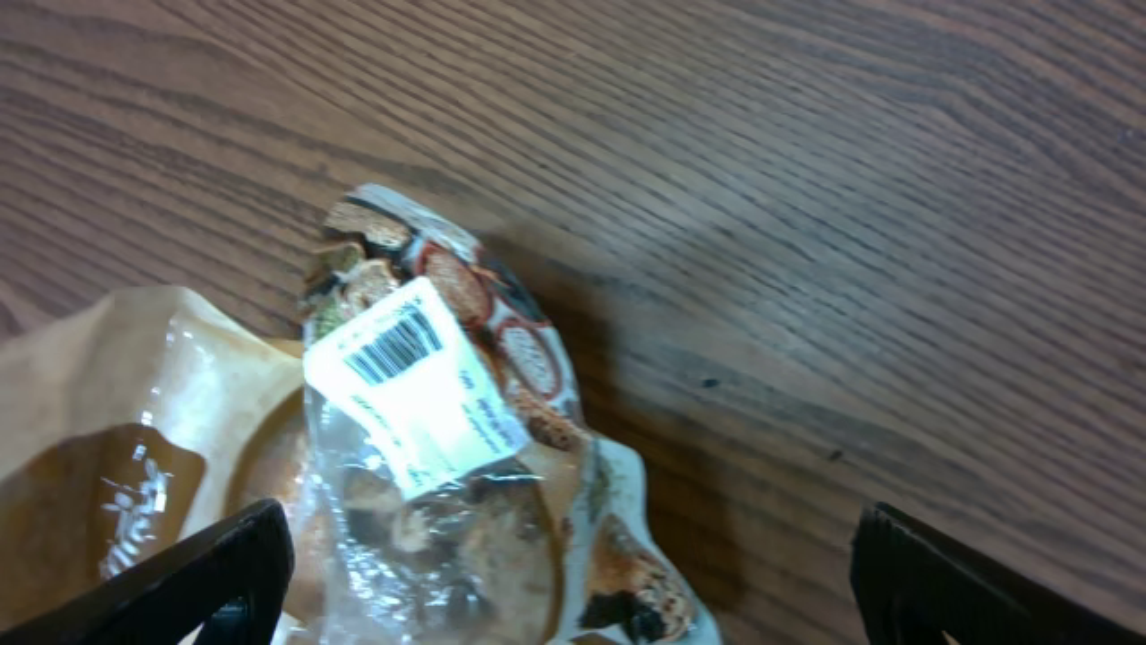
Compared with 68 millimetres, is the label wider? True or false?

false

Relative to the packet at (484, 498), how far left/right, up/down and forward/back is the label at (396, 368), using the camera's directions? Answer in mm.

19 millimetres left, then 32 millimetres up, then 7 millimetres back

